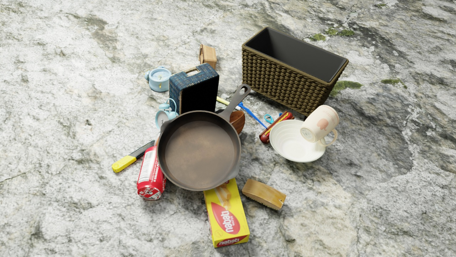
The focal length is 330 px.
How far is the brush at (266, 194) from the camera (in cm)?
90.8
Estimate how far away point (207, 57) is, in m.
1.286
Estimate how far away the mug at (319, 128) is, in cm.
100.1
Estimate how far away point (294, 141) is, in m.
1.003
